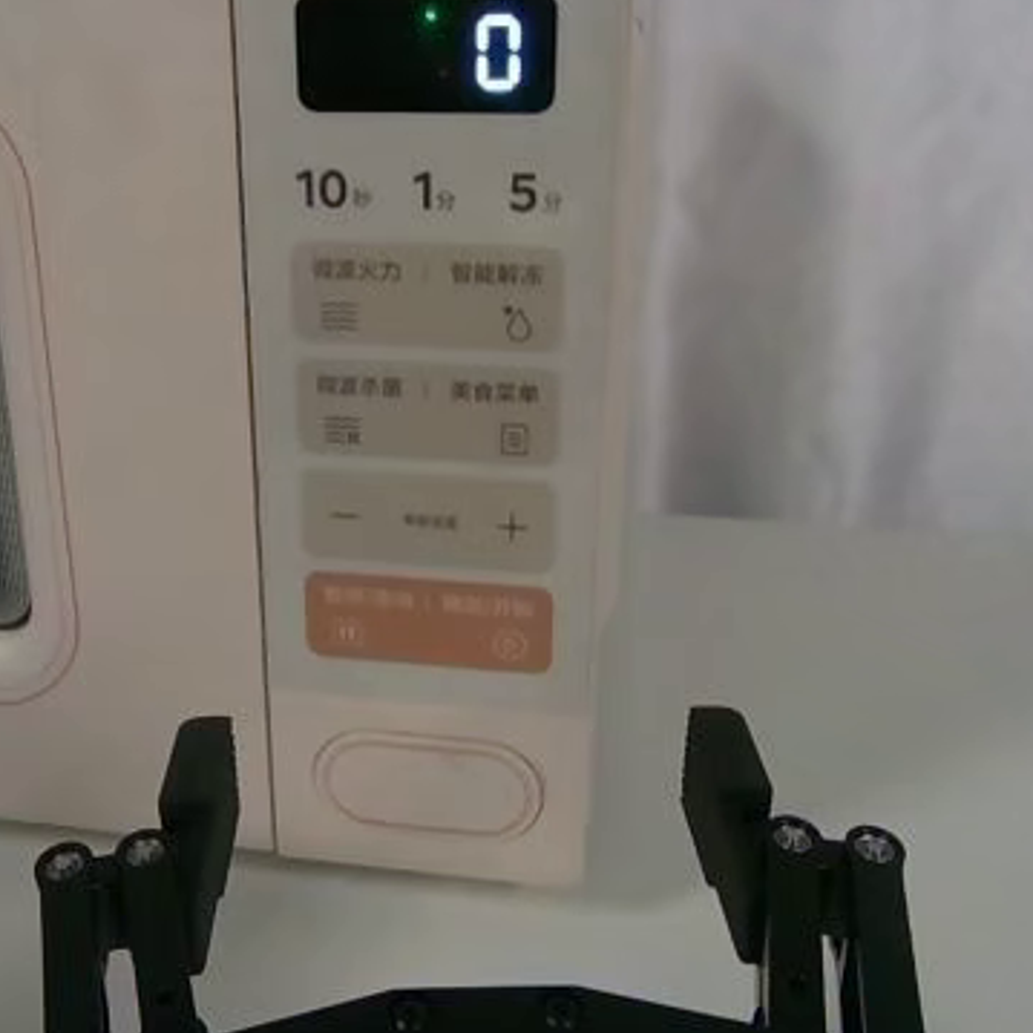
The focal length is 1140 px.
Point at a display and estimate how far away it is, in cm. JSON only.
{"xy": [381, 47], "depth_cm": 22.8}
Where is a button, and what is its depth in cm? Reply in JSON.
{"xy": [461, 786], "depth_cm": 28.2}
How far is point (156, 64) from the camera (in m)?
0.238
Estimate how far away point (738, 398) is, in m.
0.584
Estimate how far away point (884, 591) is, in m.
0.460
